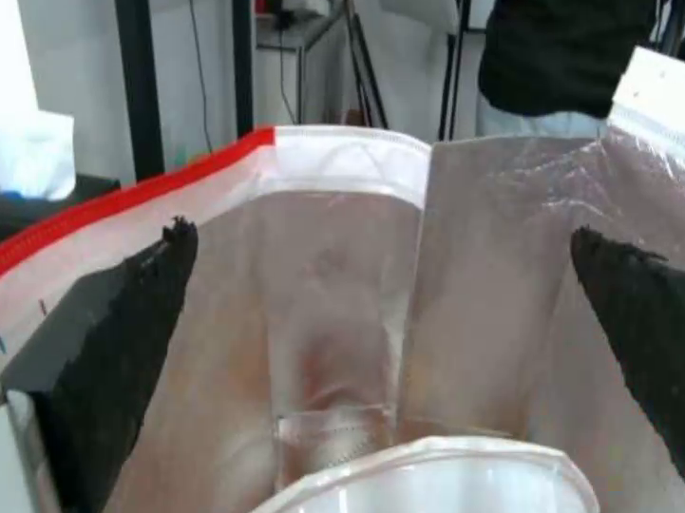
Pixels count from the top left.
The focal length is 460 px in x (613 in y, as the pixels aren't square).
i need the depth for the spot at (552,80)
Use cm.
Answer: about 88.7 cm
i need the depth for the spot at (298,340)
Use cm.
Answer: about 30.9 cm
i need the depth for the spot at (378,79)
Use cm.
Answer: about 281.2 cm
i need the depth for the spot at (356,281)
Use cm.
Answer: about 29.5 cm
i need the depth for the spot at (212,212)
Use cm.
Answer: about 24.1 cm
i need the depth for the spot at (41,9)
Use cm.
Answer: about 69.8 cm
what depth is the spot at (333,109) at
Use cm.
Answer: about 250.4 cm
How far is the spot at (298,340) to the spot at (41,9) in cm?
Answer: about 66.6 cm
